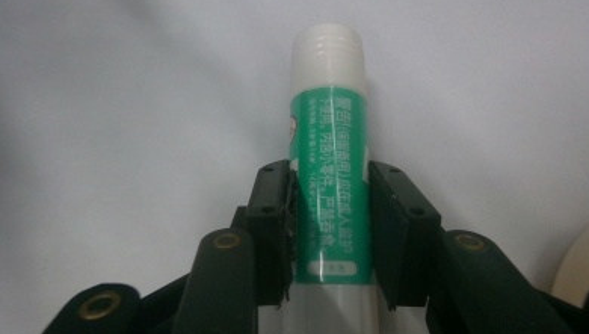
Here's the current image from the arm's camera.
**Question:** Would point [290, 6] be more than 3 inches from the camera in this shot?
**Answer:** yes

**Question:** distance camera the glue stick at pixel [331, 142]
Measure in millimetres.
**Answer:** Somewhere near 82 millimetres.

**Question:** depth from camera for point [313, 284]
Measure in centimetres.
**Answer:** It's about 7.6 centimetres away.

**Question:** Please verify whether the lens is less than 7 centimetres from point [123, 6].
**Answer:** no

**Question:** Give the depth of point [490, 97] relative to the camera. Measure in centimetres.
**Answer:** 13.8 centimetres.

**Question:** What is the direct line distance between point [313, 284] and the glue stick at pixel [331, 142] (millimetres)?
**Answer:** Around 34 millimetres, point to point.

